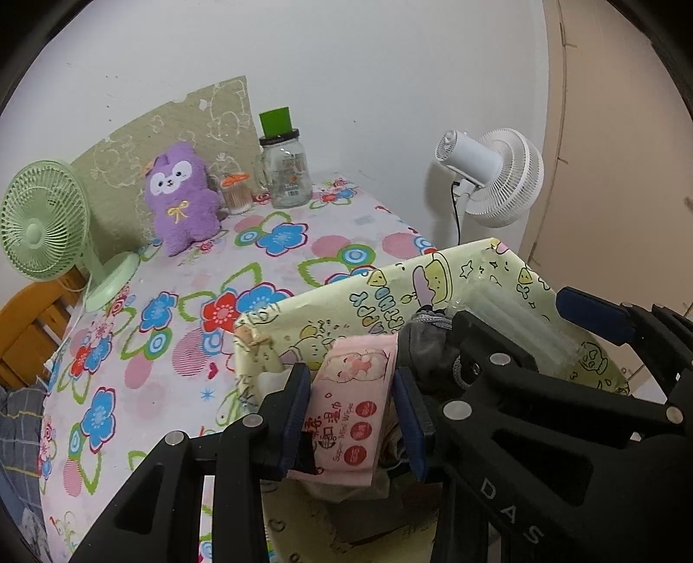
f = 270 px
1. The small orange-lidded jar located at column 236, row 195 vs the yellow cartoon-print storage box located at column 390, row 285: how much deeper into the scene is the first? Use a full sentence.
The camera's distance to the small orange-lidded jar located at column 236, row 195 is greater than its distance to the yellow cartoon-print storage box located at column 390, row 285 by 11.5 inches.
2. What distance is the purple plush toy located at column 182, row 199 from the camera at? Use a full sentence.
The estimated depth of the purple plush toy located at column 182, row 199 from the camera is 14.8 inches.
3. What depth would a depth sensor at the camera report for the flower-print table located at column 173, row 303? Use a full sentence.
Relative to the camera, the flower-print table located at column 173, row 303 sits at a depth of 12.6 inches.
4. What's the camera's distance to the surface at column 329, row 347? Use a full sentence.
In camera coordinates, the surface at column 329, row 347 has a depth of 6.8 inches.
5. Camera-to-surface at column 314, row 129 range? Use a full sentence.
The surface at column 314, row 129 is at a depth of 19.8 inches.
